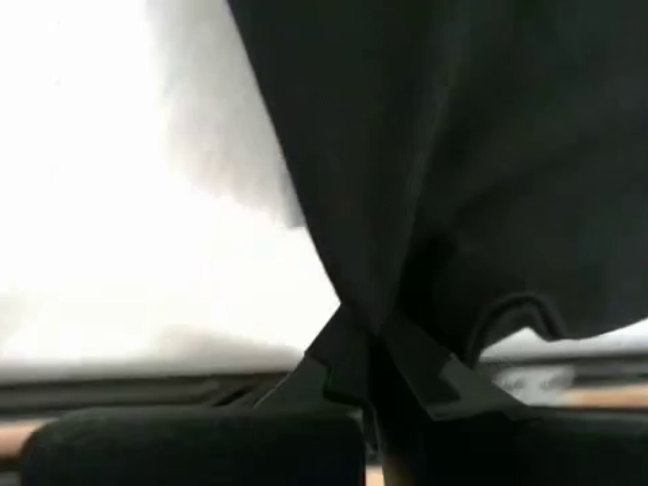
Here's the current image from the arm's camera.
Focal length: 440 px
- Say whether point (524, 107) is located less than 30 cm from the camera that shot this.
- yes
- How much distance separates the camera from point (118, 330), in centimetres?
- approximately 26.6 cm
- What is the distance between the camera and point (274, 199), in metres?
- approximately 0.266 m
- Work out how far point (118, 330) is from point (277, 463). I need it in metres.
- approximately 0.265 m
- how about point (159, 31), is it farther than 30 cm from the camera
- no
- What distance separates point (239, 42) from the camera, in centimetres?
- approximately 24.2 cm
